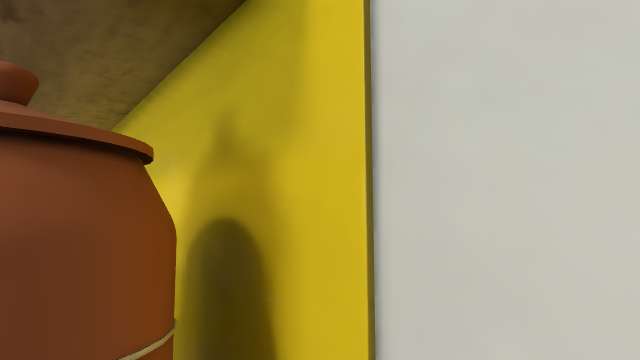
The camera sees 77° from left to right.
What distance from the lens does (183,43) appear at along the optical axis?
43.4 centimetres

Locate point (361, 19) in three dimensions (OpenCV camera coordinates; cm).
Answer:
(2.3, -9.0, 22.7)

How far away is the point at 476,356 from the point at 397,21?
0.165 metres

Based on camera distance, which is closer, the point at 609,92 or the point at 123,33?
the point at 609,92

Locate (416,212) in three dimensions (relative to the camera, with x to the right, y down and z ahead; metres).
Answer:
(0.047, 0.016, 0.196)

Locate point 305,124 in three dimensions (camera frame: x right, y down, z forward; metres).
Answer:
(-0.010, -0.036, 0.266)

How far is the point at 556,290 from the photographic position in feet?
0.471

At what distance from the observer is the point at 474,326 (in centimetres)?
16.8

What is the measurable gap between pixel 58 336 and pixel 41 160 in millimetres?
87

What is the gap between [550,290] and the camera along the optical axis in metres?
0.145

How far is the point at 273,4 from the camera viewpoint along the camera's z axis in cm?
31.1

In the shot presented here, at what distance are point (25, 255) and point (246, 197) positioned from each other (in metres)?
0.165

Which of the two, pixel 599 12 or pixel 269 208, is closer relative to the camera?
pixel 599 12

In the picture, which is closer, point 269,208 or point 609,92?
point 609,92

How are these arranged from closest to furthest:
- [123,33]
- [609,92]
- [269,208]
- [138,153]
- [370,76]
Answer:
1. [609,92]
2. [370,76]
3. [138,153]
4. [269,208]
5. [123,33]

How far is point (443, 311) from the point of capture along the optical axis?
18.0cm

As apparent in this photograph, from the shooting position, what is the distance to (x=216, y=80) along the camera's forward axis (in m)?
0.395

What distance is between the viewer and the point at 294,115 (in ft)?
0.911

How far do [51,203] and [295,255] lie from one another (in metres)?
0.139

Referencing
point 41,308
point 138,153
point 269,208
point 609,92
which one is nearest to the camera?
point 609,92

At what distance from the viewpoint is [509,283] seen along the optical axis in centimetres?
15.7

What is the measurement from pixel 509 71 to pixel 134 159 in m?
0.230

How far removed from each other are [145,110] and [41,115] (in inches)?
16.45
